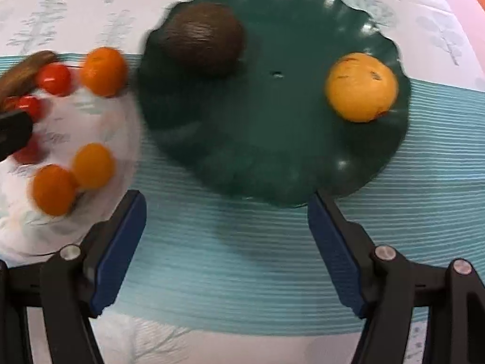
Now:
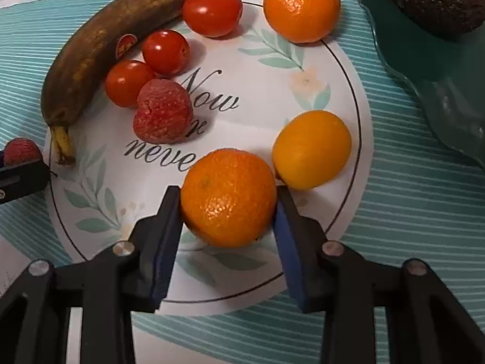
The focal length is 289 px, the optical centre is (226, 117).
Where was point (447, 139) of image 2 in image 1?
[168, 154]
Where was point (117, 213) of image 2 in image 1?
[7, 208]
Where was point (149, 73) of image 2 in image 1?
hidden
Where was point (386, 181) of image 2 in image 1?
[145, 183]
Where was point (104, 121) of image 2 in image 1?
out of view
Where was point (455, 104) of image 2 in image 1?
[197, 128]
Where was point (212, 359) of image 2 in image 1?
hidden
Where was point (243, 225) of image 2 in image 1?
[48, 202]
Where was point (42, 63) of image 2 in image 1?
out of view
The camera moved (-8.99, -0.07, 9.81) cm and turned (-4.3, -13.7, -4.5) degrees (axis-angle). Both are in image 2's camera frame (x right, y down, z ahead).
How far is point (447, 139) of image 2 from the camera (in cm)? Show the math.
In image 1: (168, 154)
Lens distortion: too large to triangulate
Depth ~ 9.9 cm
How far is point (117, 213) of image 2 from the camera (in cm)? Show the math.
In image 1: (7, 208)
Lens distortion: too large to triangulate
Depth ~ 14.1 cm
